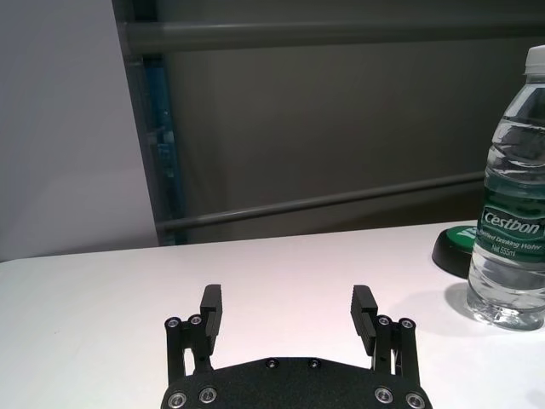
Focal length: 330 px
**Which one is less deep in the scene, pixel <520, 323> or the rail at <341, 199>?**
Pixel <520, 323> is closest.

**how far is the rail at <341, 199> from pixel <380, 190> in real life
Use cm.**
Estimated: 10.9 cm.

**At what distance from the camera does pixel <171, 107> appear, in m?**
0.829 m or so.

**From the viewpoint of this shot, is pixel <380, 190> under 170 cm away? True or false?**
true

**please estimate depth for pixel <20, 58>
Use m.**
Pixel <20, 58> sits about 0.428 m away.

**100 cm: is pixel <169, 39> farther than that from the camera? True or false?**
false

